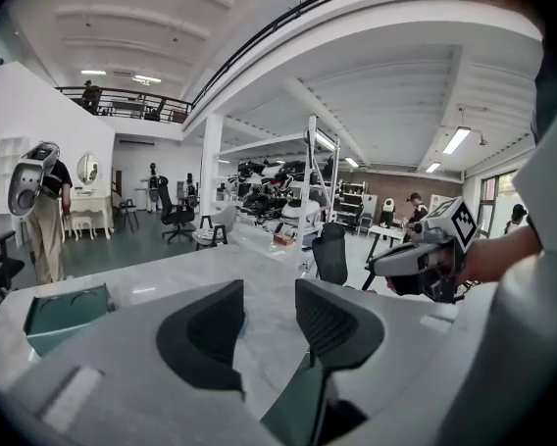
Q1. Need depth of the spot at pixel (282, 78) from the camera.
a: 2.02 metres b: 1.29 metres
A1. b

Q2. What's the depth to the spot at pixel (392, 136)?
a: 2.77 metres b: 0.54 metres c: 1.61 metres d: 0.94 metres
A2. a

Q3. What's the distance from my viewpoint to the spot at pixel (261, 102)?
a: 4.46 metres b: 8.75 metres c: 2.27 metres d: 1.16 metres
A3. c

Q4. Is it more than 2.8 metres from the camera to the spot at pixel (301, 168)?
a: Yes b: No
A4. b

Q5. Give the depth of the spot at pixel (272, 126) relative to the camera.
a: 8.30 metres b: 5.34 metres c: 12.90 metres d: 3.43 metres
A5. d

